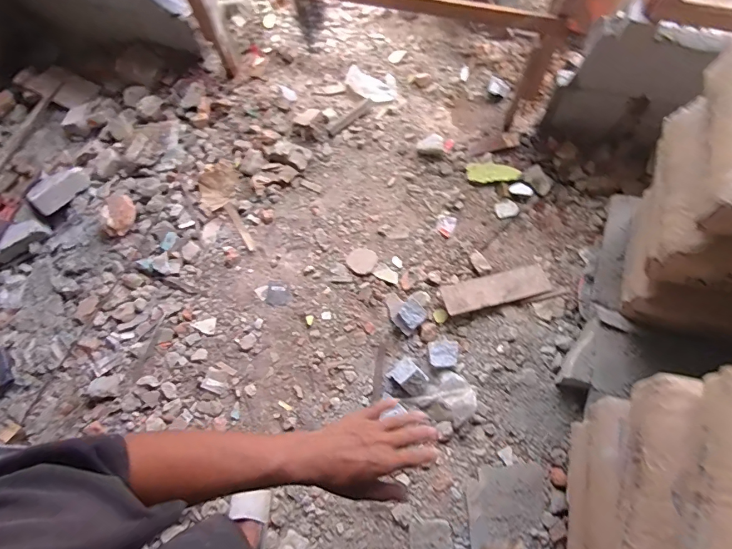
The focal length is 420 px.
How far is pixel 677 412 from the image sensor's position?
0.651 meters

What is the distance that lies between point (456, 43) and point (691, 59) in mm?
824

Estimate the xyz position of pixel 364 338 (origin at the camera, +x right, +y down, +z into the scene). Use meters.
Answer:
(-0.004, 0.204, 1.335)

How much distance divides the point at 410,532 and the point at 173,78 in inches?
71.33

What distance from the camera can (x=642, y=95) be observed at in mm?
1343

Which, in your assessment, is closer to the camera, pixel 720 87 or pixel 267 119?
pixel 720 87

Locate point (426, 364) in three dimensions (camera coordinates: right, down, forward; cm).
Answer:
(18.2, 27.2, 126.7)

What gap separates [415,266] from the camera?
139.6cm

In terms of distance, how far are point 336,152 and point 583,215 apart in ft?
2.895

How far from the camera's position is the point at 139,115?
5.234 feet

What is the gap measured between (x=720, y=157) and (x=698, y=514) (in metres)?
0.588

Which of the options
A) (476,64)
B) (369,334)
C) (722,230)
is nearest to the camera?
(722,230)

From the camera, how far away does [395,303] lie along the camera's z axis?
1.356 m

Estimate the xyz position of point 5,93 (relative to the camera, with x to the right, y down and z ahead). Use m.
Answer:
(-1.448, -0.729, 1.688)

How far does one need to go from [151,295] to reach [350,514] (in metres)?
0.935

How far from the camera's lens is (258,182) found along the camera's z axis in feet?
4.969

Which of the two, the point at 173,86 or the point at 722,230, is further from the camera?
the point at 173,86

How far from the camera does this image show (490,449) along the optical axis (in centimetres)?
117.1

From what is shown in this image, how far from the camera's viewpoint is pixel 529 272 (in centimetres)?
134.2

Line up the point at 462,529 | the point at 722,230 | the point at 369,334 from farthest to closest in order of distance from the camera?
1. the point at 369,334
2. the point at 462,529
3. the point at 722,230

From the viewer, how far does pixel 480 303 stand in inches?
50.60

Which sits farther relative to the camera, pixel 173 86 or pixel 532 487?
pixel 173 86

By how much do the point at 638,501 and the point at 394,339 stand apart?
76.8 cm
